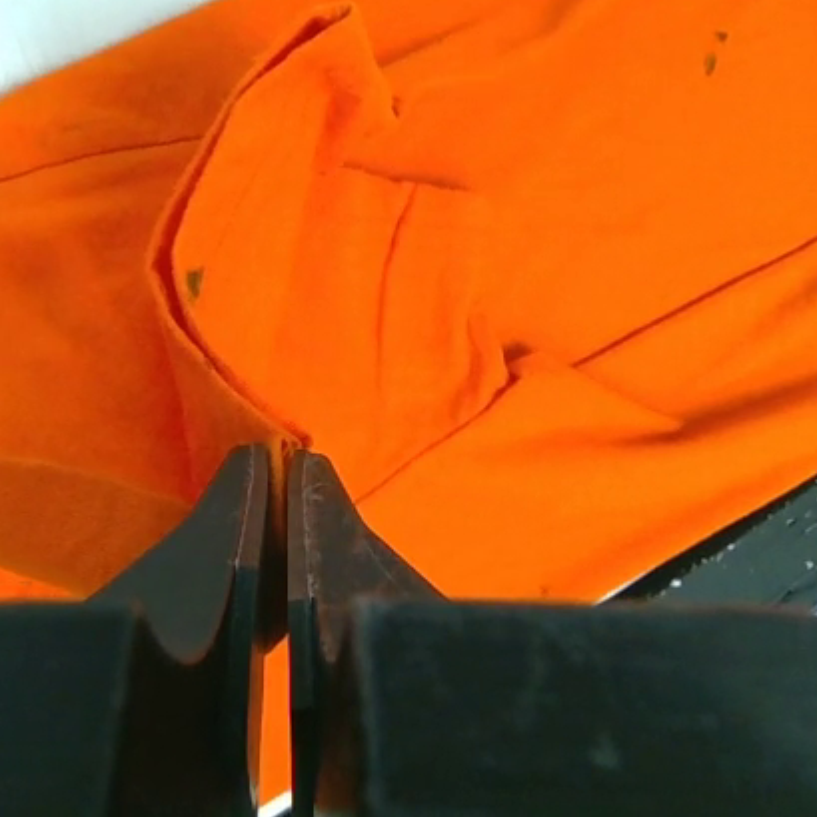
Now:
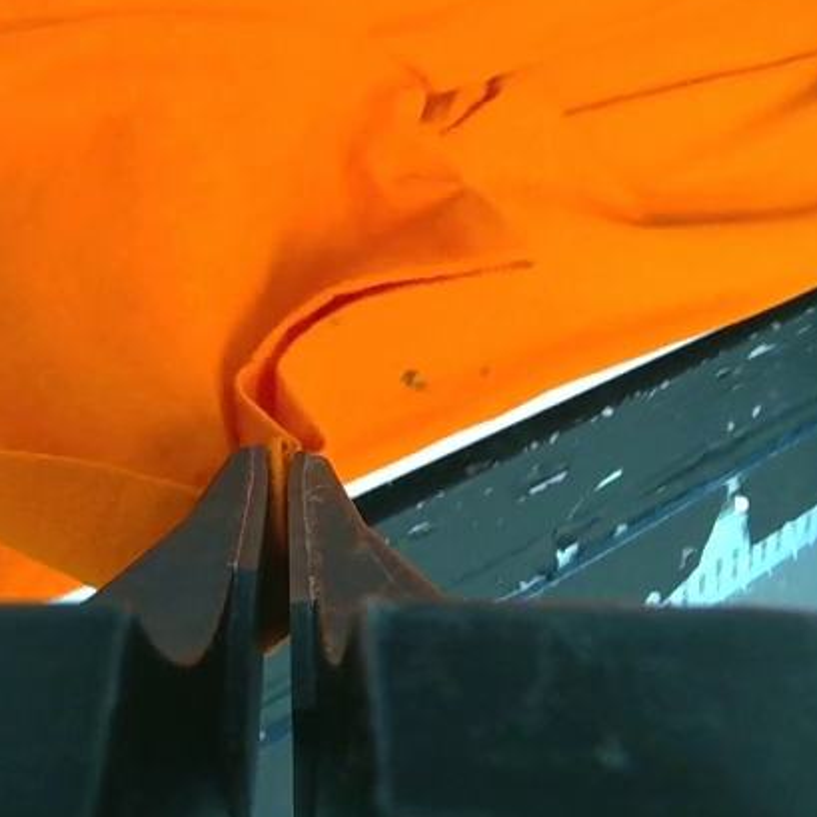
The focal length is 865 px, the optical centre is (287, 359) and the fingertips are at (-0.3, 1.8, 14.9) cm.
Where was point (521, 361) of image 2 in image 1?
[576, 572]
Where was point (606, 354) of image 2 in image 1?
[655, 550]
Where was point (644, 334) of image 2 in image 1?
[692, 523]
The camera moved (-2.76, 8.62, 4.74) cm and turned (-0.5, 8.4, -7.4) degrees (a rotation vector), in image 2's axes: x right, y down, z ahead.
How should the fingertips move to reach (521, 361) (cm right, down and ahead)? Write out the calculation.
Same point in image 1: (576, 572)
Lens distortion: small
Without the rotation = (576, 572) rotated by (0.5, -8.4, 7.4) degrees = (413, 583)
Disparity in y = 583 - 361 = 222 px
Pixels from centre = 583 - 359 = 224 px
Depth = (focal length × move down - pixels from centre × move ahead) / disparity = (865 × 8.62 - 224 × 4.74) / 222 = (7456.3 - 1061.76) / 222 = 6394.54 / 222 = 28.8 cm
Right of the camera = (x - centre x) × depth / focal length = (521 - 287) × 28.8 / 865 = 7.8 cm
Down from the camera = (y - centre y) × depth / focal length = (361 - 359) × 28.8 / 865 = 0.1 cm
Offset = (right, down, depth) - fingertips = (7.8, 0.1, 28.8) - (-0.3, 1.8, 14.9) = (8.1, -1.7, 13.9) cm
Is that point where the fingertips would close? no
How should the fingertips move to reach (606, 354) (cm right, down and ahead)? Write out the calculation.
Same point in image 1: (655, 550)
Lens distortion: small
Without the rotation = (655, 550) rotated by (0.5, -8.4, 7.4) degrees = (488, 569)
Disparity in y = 569 - 354 = 215 px
Pixels from centre = 569 - 359 = 210 px
Depth = (focal length × move down - pixels from centre × move ahead) / disparity = (865 × 8.62 - 210 × 4.74) / 215 = (7456.3 - 995.4) / 215 = 6460.9 / 215 = 30.1 cm
Right of the camera = (x - centre x) × depth / focal length = (606 - 287) × 30.1 / 865 = 11.1 cm
Down from the camera = (y - centre y) × depth / focal length = (354 - 359) × 30.1 / 865 = -0.2 cm
Offset = (right, down, depth) - fingertips = (11.1, -0.2, 30.1) - (-0.3, 1.8, 14.9) = (11.4, -2.0, 15.2) cm
Is that point where the fingertips would close? no
